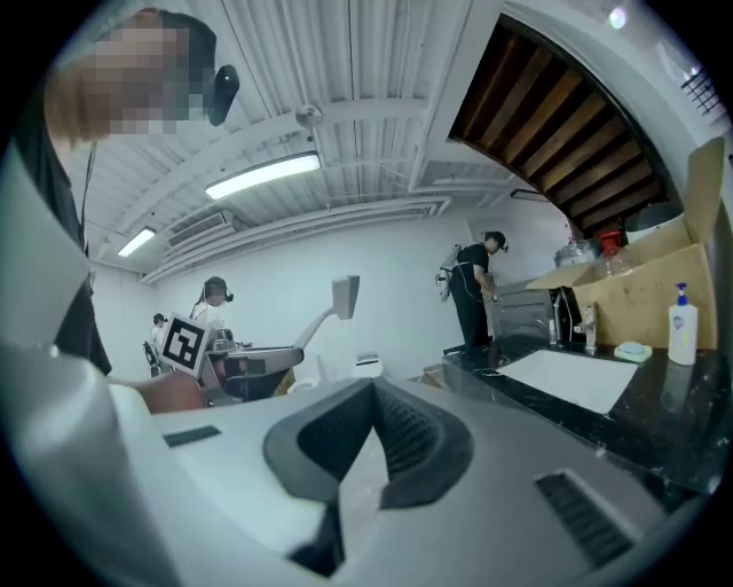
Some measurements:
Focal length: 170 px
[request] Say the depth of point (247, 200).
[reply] About 6.3 feet from the camera.
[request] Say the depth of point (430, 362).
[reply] About 7.9 feet from the camera.
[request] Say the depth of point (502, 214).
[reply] About 9.1 feet from the camera.
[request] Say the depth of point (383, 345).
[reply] About 8.0 feet from the camera.
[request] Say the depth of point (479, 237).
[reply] About 8.9 feet from the camera.
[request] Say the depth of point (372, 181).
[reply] About 7.2 feet from the camera.
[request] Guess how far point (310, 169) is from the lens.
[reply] Point (310, 169) sits about 4.5 feet away.
